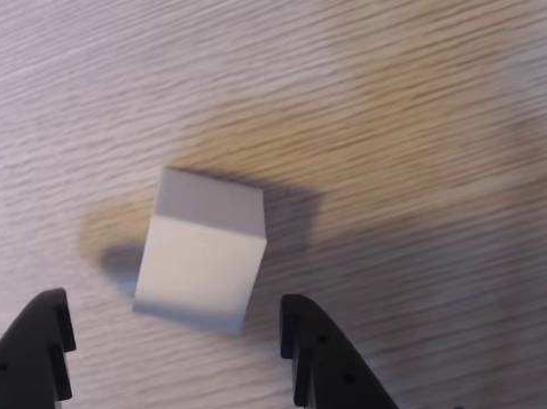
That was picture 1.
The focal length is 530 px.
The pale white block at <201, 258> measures 1.0 inches across.
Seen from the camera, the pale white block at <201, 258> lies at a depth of 4.4 inches.
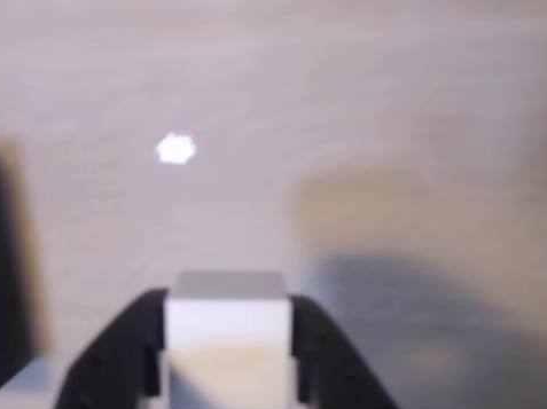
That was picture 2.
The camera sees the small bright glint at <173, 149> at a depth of 7.5 inches.
